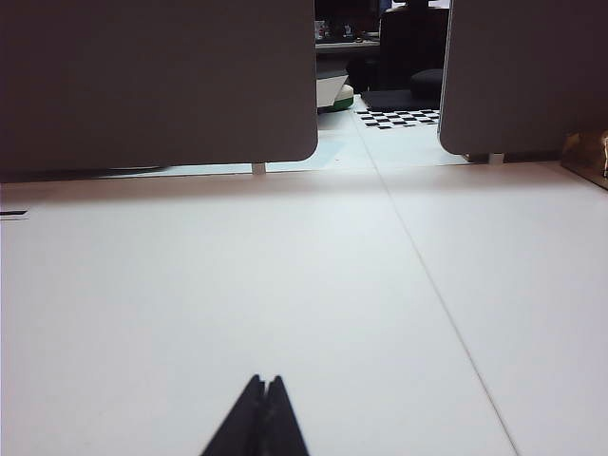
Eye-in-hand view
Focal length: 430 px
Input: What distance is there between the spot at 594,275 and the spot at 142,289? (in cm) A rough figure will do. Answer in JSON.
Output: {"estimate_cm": 45}
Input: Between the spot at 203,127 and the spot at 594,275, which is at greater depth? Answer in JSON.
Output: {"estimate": "spot at 203,127"}
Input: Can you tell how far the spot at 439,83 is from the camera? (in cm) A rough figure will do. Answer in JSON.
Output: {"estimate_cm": 115}
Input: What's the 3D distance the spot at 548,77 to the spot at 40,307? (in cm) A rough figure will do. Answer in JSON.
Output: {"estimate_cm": 73}
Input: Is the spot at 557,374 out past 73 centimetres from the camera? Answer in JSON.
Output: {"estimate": false}
